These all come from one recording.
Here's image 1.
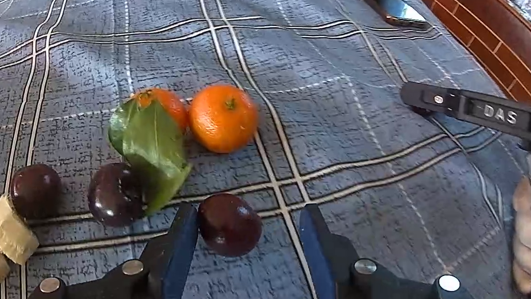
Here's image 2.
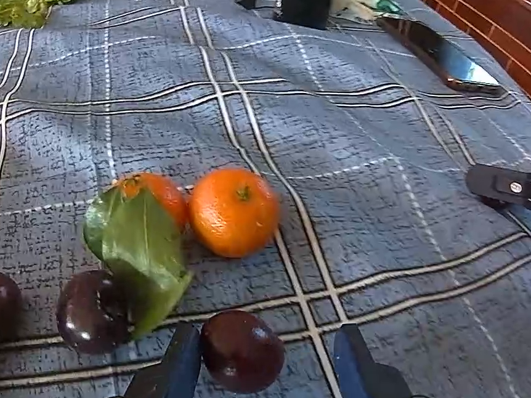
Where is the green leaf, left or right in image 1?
Left

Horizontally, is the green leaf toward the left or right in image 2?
Left

